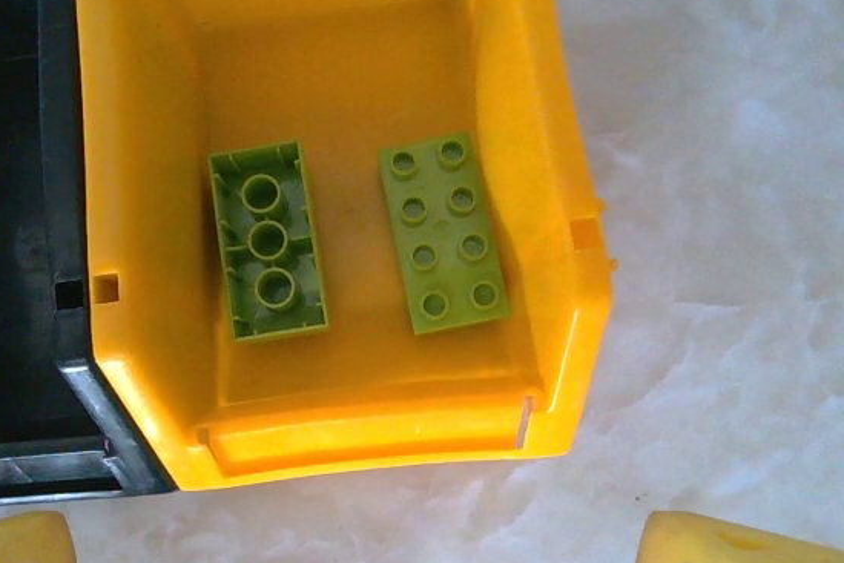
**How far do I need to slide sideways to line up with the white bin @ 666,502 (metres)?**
I can't spot any white bin.

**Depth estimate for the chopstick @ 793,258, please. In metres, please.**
I'd need a view that shows the chopstick, and this one doesn't.

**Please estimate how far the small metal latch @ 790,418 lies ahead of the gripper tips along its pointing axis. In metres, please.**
I don't see any small metal latch in this image.

